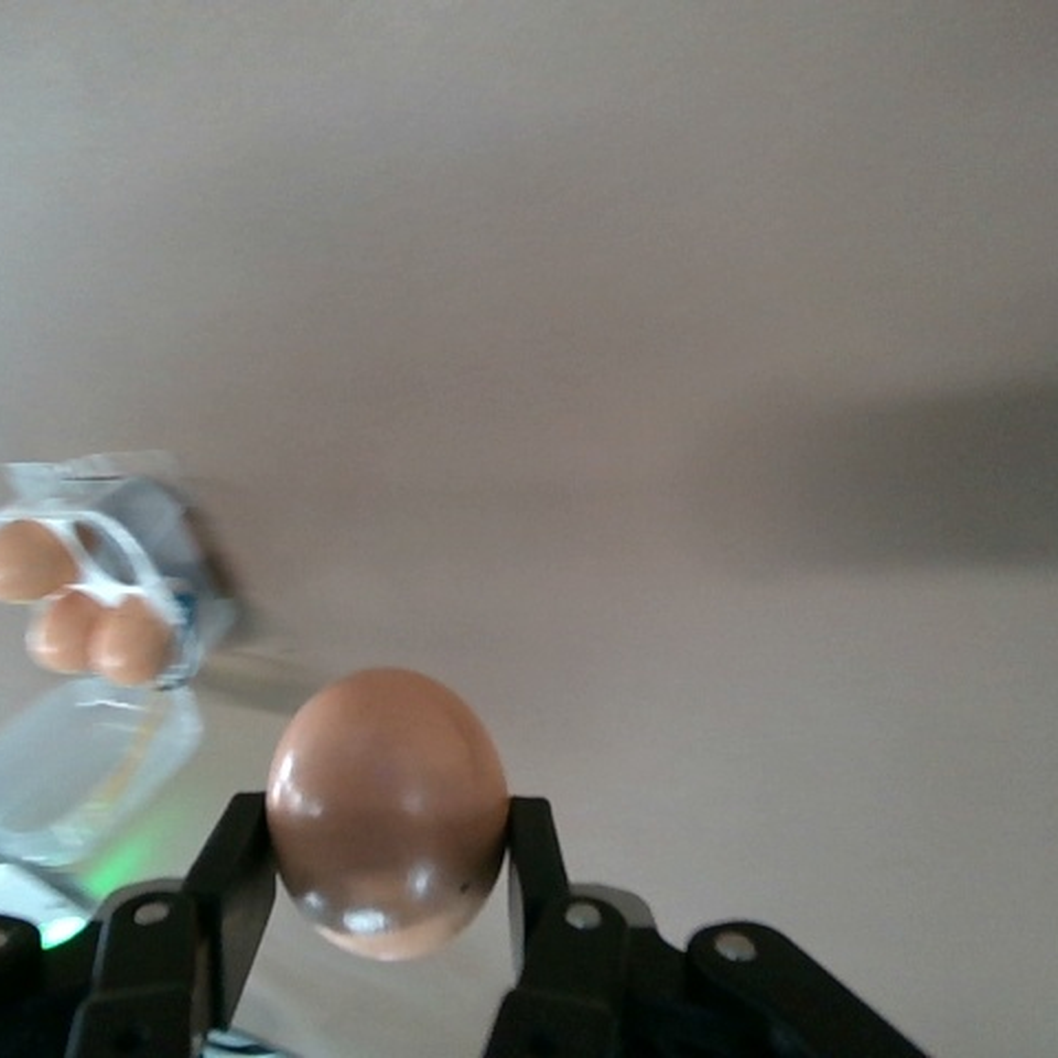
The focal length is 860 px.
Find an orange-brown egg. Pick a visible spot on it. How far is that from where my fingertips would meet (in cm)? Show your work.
Where the fingertips would meet: pixel (394, 843), depth ≈ 16.4 cm
Orange-brown egg: pixel (389, 794), depth ≈ 14.4 cm
Forward = object depth - fingertip depth = 14.4 - 16.4 = -2.0 cm
Right of the fingertips ≈ 0.0 cm
Down from the fingertips ≈ -1.5 cm
Total distance = sqrt(forward^2 + right^2 + down^2) = sqrt((-2.0)^2 + 0.0^2 + (-1.5)^2) = 2.5 cm
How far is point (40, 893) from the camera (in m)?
0.876
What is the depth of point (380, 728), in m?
0.150
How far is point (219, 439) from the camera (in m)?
0.356
